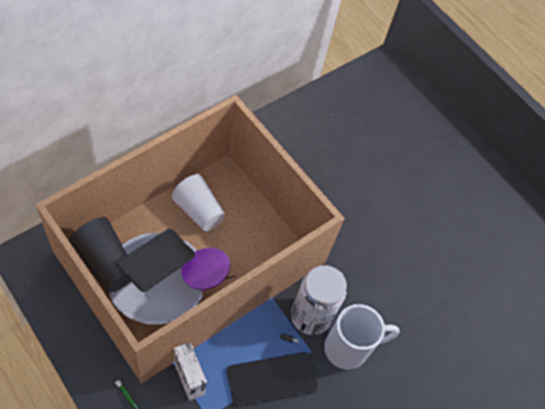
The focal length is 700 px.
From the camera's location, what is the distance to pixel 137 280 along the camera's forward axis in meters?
1.117

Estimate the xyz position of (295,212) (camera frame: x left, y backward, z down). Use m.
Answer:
(-0.041, -1.278, 0.015)

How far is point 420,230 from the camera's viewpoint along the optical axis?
136.6 cm

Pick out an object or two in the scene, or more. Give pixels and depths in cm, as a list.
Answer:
- mug [359, 333]: 123.8 cm
- coaster [205, 269]: 119.8 cm
- box [189, 371]: 109.3 cm
- phone [155, 260]: 116.2 cm

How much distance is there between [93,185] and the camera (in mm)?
1158

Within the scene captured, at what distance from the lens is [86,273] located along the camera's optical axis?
1059 millimetres

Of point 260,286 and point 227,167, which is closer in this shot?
point 260,286

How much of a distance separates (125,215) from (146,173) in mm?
110

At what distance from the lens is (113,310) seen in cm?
103.5

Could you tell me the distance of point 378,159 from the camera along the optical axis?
143.6cm

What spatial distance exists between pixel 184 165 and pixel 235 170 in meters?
0.116

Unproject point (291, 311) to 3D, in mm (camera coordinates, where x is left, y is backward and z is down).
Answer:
(-33, -1237, 189)

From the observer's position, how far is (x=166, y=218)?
1311mm

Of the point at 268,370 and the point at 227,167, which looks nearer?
the point at 268,370

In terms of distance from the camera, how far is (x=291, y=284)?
4.188 feet

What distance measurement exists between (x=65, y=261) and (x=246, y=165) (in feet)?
1.286

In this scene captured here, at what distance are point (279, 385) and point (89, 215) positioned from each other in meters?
0.443
